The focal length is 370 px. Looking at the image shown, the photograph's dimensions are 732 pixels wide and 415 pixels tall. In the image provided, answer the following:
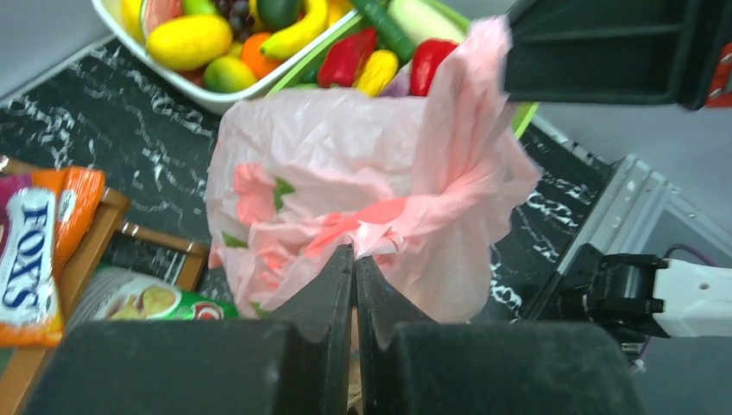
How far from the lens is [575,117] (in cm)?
60.7

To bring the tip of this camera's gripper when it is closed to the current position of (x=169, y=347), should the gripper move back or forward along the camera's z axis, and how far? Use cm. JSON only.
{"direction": "back", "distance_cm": 11.7}

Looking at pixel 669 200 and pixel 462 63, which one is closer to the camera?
pixel 462 63

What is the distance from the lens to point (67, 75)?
516 mm

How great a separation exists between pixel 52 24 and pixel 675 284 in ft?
2.65

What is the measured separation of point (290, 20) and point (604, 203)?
54.2cm

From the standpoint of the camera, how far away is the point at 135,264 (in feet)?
1.45

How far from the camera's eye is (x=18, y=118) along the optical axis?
0.49 meters

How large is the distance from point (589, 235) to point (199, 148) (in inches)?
22.77

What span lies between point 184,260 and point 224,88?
21.9 centimetres

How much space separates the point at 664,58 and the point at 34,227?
1.216ft

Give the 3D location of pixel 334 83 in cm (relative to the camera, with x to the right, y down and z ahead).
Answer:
(-2.9, -15.0, 43.9)

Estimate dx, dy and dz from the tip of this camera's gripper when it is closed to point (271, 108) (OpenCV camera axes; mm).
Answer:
(-62, -93, 126)

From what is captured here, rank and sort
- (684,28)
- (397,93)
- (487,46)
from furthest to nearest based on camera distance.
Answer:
(397,93) → (487,46) → (684,28)

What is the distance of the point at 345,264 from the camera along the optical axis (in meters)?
0.12

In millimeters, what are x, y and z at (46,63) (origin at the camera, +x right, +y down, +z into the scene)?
(-439, -206, 516)

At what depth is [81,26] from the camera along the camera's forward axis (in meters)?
0.53

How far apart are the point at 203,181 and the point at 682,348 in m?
0.70

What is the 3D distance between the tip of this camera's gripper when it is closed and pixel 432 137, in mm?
57

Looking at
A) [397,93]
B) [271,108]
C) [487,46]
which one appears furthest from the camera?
[397,93]

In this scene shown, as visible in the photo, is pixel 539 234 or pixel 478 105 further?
pixel 539 234

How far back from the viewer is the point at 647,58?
126 mm

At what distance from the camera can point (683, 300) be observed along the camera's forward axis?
0.34 m

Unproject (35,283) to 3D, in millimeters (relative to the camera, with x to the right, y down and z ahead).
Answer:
(-224, 50, 255)

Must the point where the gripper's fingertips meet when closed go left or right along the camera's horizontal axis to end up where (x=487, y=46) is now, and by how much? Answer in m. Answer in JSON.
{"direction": "right", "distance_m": 0.052}

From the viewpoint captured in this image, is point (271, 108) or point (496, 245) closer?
point (271, 108)

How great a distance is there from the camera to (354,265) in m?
0.13
